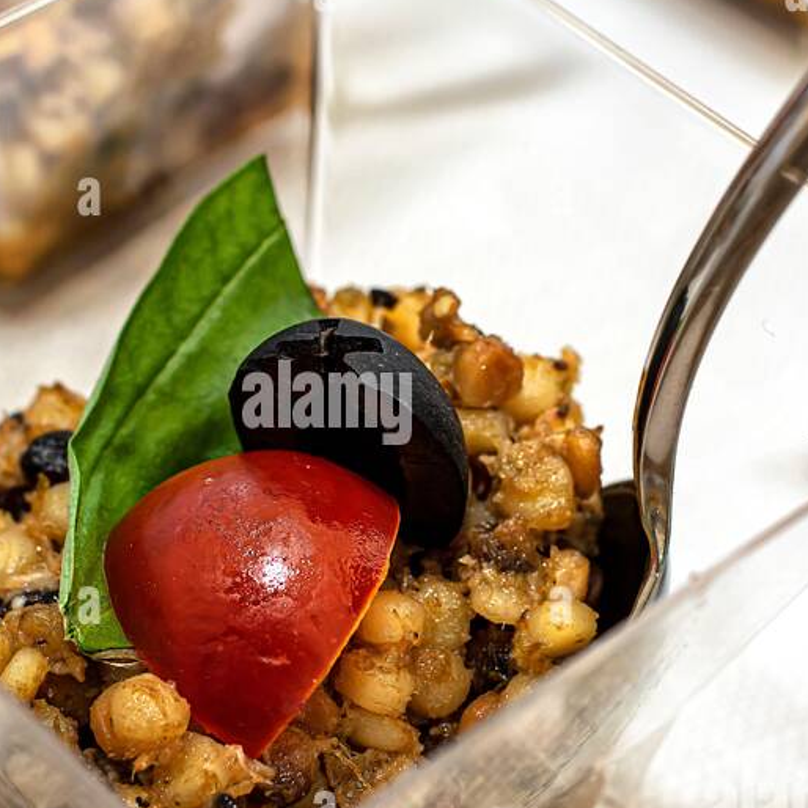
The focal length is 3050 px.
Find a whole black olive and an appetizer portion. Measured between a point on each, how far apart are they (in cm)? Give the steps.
Whole black olive: pixel (359, 417), depth: about 19.1 cm
Appetizer portion: pixel (272, 539), depth: about 18.7 cm
Gap across the image: about 0.9 cm
Depth gap = 19.1 - 18.7 = 0.4 cm
Straight-line distance = sqrt(gap across the image^2 + depth gap^2) = sqrt(0.9^2 + 0.4^2) = 1.0 cm
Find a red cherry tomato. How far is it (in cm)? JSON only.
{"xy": [250, 580], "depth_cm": 18.6}
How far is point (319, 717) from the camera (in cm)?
19.1
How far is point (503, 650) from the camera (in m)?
0.19
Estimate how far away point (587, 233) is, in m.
0.22
